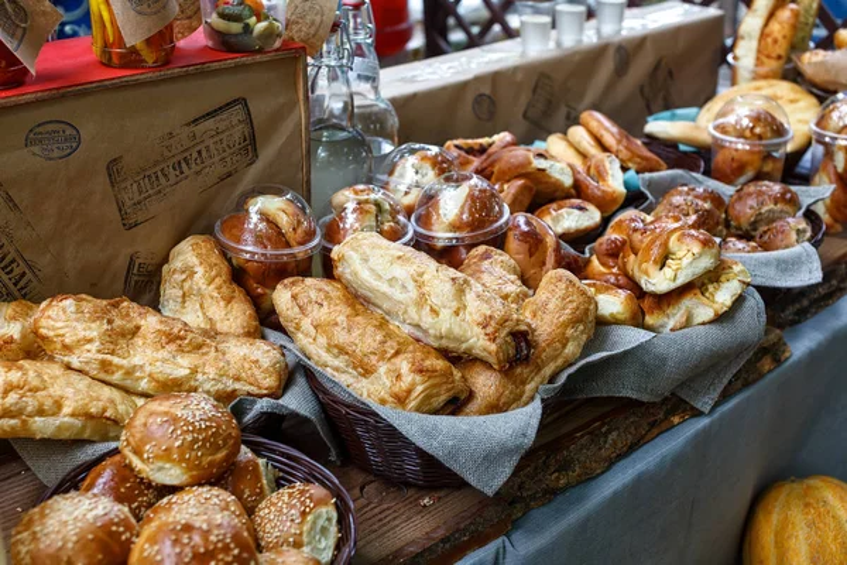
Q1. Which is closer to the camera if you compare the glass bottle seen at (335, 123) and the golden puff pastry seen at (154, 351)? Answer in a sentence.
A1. Checking the glass bottle seen at (335, 123) against the golden puff pastry seen at (154, 351), the one with less depth is the golden puff pastry.

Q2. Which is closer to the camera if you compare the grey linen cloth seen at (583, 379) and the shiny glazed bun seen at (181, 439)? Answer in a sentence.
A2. Checking the grey linen cloth seen at (583, 379) against the shiny glazed bun seen at (181, 439), the one with less depth is the shiny glazed bun.

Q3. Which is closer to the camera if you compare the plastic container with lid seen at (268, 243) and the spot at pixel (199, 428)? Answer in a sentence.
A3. Checking the plastic container with lid seen at (268, 243) against the spot at pixel (199, 428), the one with less depth is the spot at pixel (199, 428).

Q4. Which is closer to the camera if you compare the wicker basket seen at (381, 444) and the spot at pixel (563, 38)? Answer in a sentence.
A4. Checking the wicker basket seen at (381, 444) against the spot at pixel (563, 38), the one with less depth is the wicker basket seen at (381, 444).

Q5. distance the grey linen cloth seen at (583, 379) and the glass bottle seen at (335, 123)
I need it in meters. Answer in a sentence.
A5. A straight line from the grey linen cloth seen at (583, 379) to the glass bottle seen at (335, 123) would be 0.397 meters long.

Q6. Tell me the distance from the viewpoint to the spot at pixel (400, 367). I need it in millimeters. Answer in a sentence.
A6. The estimated depth of the spot at pixel (400, 367) from the camera is 926 millimeters.

